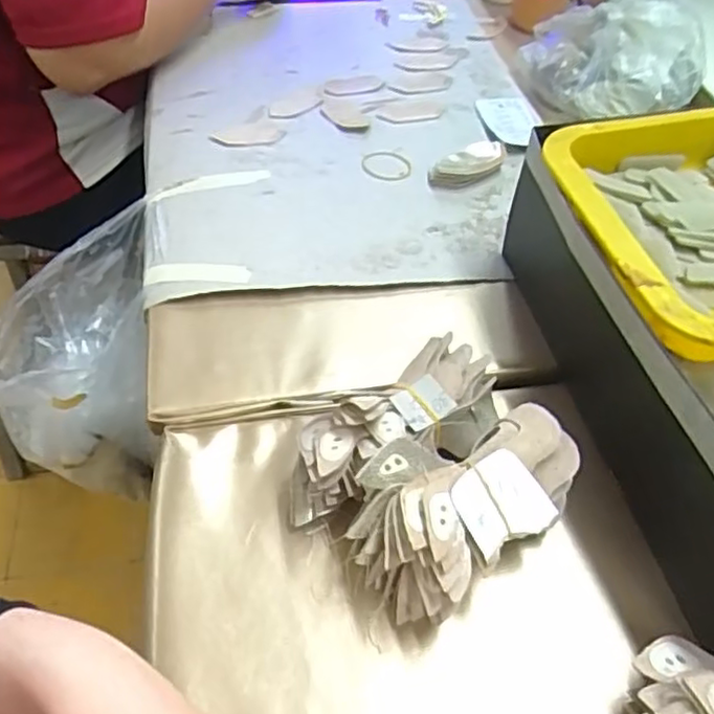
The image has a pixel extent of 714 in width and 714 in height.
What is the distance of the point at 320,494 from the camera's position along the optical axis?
40.3 cm

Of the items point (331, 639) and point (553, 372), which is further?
point (553, 372)

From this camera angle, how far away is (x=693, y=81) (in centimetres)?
67.2

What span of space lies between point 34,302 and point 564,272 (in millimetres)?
444

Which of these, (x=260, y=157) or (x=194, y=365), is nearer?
(x=194, y=365)

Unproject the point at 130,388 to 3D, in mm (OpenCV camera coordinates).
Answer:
(-198, 28, 609)

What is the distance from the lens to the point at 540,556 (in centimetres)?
42.1

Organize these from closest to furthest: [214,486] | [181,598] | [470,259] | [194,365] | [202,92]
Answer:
[181,598] → [214,486] → [194,365] → [470,259] → [202,92]

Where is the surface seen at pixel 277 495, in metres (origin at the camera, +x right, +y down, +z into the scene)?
(-0.048, 0.085, 0.428)

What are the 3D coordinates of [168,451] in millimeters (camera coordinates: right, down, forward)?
(-119, 60, 441)

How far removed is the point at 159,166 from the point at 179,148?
35mm

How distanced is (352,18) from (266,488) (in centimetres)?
61.0

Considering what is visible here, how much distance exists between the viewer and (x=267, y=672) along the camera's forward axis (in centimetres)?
36.2

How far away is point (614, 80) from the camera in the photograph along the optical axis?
653 mm

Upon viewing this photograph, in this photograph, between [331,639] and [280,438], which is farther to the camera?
[280,438]

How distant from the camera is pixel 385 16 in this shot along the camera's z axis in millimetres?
811

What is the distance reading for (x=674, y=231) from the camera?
1.439ft

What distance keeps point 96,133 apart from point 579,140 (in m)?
0.550

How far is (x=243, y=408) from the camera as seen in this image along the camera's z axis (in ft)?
1.516

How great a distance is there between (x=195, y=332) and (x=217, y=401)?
0.218 ft

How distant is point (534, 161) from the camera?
0.463 metres

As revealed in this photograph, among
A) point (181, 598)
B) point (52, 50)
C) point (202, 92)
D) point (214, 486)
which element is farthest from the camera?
point (202, 92)

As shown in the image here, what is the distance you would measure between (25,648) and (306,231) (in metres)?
0.374
